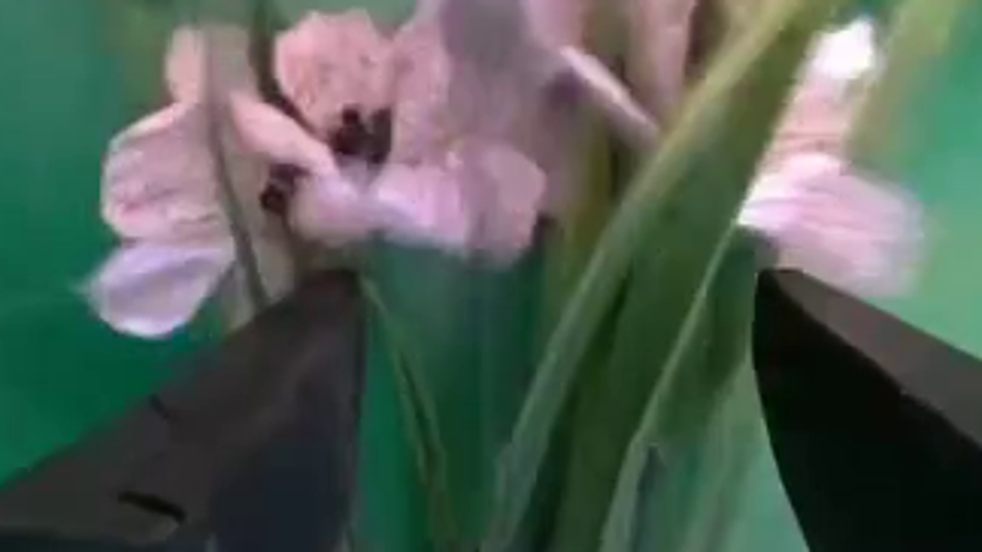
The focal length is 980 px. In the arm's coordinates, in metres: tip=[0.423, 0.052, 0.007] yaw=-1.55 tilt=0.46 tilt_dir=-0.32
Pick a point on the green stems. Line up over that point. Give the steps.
Green stems: pixel (562, 483)
Spot straight below the gripper: (555, 327)
Offset right in the image ≈ 0.001 m
Offset up in the image ≈ -0.018 m
Image right, in the arm's axes = (cos(yaw), sin(yaw)) = (cos(-1.55), sin(-1.55)) = (0.021, -1.000)
Image up, in the arm's axes = (-sin(yaw), cos(yaw)) = (1.000, 0.021)
Move = offset right × image right + offset up × image up = 0.001 × (0.021, -1.000) + (-0.018) × (1.000, 0.021) = (-0.018, -0.001) m
Goal = tip + move = (0.423, 0.052) + (-0.018, -0.001) = (0.405, 0.051) m
Distance to move = √((-0.018)² + (-0.001)²) = 0.018 m
Lined up before moving (within 0.02 m)? 0.018 < 0.02, so yes
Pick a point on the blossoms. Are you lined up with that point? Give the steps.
Blossoms: pixel (344, 150)
Spot straight below the gripper: (555, 327)
Offset right in the image ≈ -0.024 m
Offset up in the image ≈ 0.019 m
Image right, in the arm's axes = (cos(yaw), sin(yaw)) = (cos(-1.55), sin(-1.55)) = (0.021, -1.000)
Image up, in the arm's axes = (-sin(yaw), cos(yaw)) = (1.000, 0.021)
Move = offset right × image right + offset up × image up = -0.024 × (0.021, -1.000) + 0.019 × (1.000, 0.021) = (0.018, 0.024) m
Goal = tip + move = (0.423, 0.052) + (0.018, 0.024) = (0.441, 0.076) m
Distance to move = √(0.018² + 0.024²) = 0.030 m
Lined up (within 0.02 m)? 0.030 ≥ 0.02, so no
